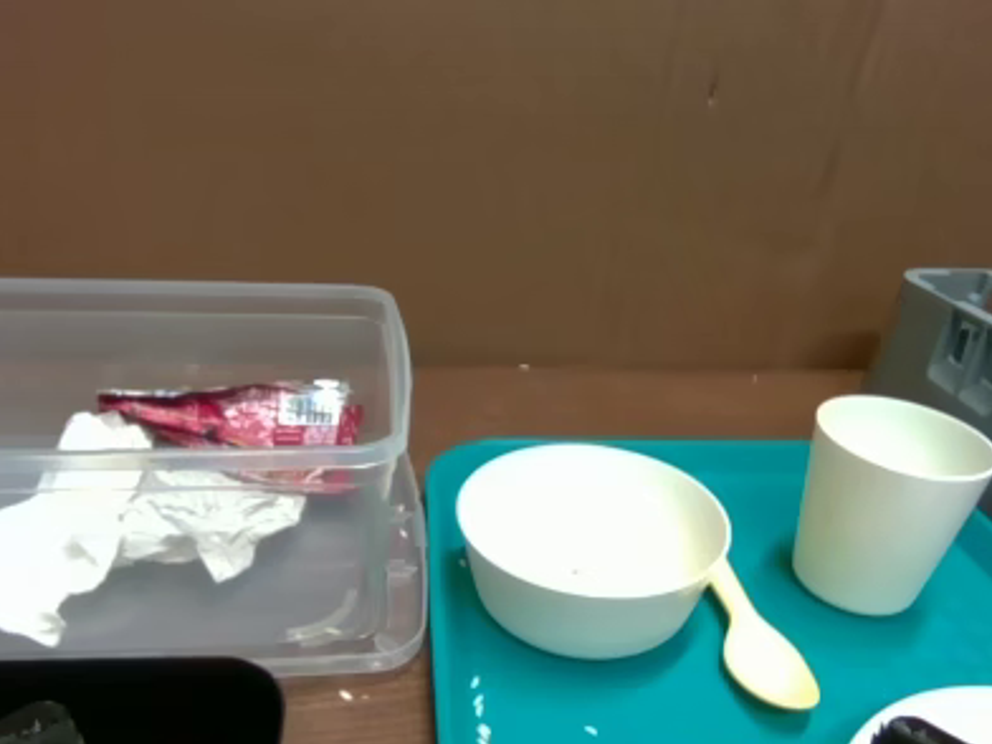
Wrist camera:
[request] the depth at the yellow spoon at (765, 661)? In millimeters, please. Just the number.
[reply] 338
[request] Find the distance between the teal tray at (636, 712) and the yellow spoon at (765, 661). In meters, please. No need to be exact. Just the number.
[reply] 0.06
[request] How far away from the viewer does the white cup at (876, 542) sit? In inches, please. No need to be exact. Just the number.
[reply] 14
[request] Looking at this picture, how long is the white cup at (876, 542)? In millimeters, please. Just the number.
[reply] 99
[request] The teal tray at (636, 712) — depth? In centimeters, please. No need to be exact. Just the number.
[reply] 33
